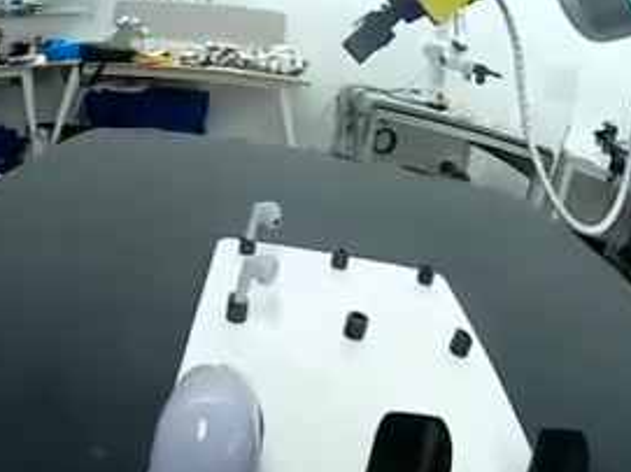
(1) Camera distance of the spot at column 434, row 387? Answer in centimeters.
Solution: 22.0 centimeters
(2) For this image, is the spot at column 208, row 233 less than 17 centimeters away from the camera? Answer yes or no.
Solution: no
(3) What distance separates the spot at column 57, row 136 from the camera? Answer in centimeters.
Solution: 247.7 centimeters
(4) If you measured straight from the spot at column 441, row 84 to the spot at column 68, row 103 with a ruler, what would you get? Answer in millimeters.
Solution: 2113 millimeters
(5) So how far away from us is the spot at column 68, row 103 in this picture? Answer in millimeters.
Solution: 2450 millimeters
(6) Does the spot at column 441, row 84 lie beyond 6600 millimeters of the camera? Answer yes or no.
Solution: no
